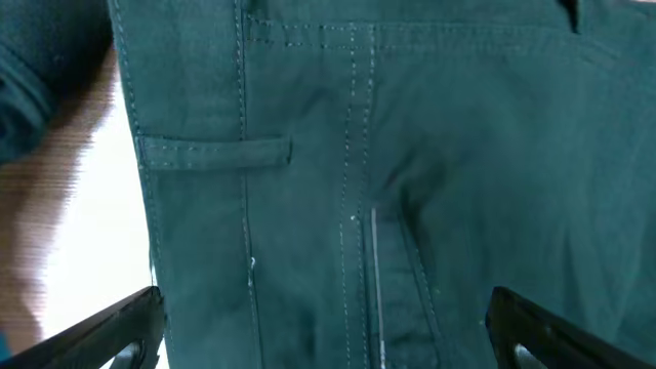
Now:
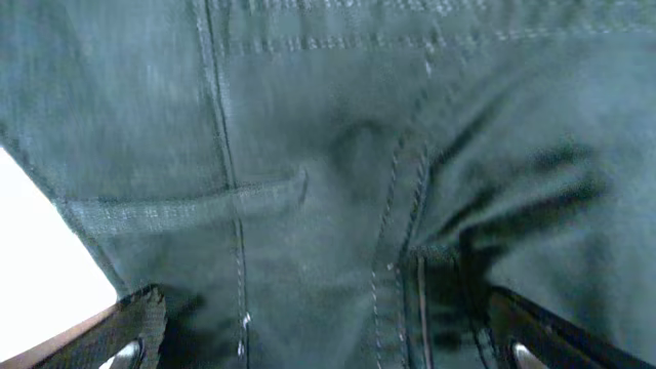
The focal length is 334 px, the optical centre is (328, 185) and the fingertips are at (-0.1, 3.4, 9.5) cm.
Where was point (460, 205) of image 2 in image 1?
[395, 164]
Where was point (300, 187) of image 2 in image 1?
[288, 146]
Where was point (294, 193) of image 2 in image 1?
[284, 150]
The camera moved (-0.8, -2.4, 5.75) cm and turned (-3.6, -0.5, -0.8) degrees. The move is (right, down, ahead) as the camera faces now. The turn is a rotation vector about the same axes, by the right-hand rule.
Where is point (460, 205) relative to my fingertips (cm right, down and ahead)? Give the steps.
Same point in image 1: (395, 164)
Lens distortion: small
Without the rotation = (395, 164) rotated by (3.6, 0.5, 0.8) degrees = (399, 144)
Parallax in x = 399 − 460 = -61 px
Pixels from centre = 399 − 328 = 71 px
Depth = (focal length × move right − pixels from centre × move ahead) / parallax = (334 × (-0.8) − 71 × 5.75) / (-61) = (-267.2 − 408.25) / (-61) = -675.45 / (-61) = 11.1 cm
Right of the camera = (x − centre x) × depth / focal length = (460 − 328) × 11.1 / 334 = 4.4 cm
Down from the camera = (y − centre y) × depth / focal length = (205 − 185) × 11.1 / 334 = 0.7 cm
From the fingertips = (right, down, depth) − fingertips = (4.4, 0.7, 11.1) − (-0.1, 3.4, 9.5) = (4.5, -2.7, 1.6) cm
Between the fingers? no
